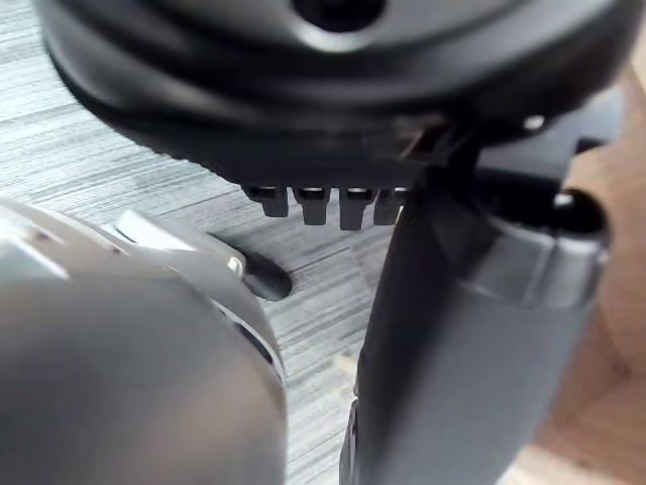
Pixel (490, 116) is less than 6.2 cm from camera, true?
yep

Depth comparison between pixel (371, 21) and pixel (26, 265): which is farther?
Pixel (26, 265) is deeper.

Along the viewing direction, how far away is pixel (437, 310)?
About 4.9 cm.

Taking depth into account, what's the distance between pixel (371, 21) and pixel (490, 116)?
Around 2.2 cm.

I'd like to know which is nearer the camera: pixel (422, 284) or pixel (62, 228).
Pixel (422, 284).

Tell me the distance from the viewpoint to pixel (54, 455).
Looks like 7.1 cm.

